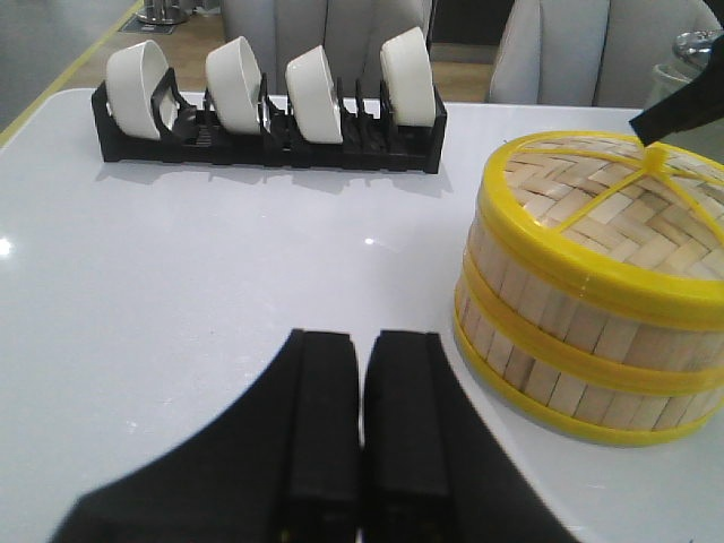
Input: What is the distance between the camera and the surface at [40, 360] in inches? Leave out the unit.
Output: 16.4
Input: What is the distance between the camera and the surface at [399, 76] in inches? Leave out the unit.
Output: 25.3
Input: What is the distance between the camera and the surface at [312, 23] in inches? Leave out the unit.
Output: 55.8
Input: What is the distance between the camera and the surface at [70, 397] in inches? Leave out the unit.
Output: 15.4
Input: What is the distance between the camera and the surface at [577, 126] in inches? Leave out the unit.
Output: 33.5
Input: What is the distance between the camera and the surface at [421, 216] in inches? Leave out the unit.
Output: 24.2
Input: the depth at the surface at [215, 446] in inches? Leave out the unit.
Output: 2.9
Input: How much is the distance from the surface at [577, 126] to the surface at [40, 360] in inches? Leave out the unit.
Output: 30.0
